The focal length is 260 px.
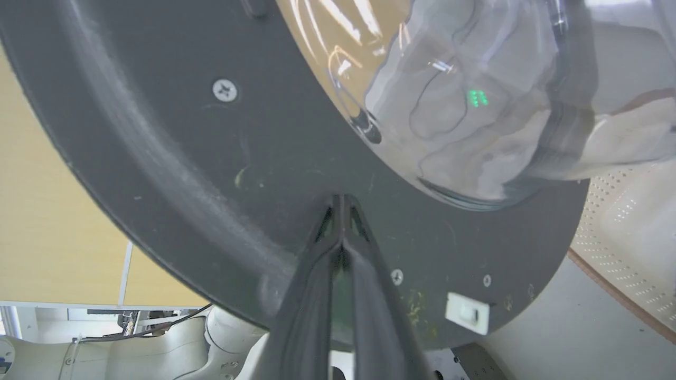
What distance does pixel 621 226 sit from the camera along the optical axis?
39.3 cm

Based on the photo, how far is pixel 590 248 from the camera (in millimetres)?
422

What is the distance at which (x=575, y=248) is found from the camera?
43.7 centimetres
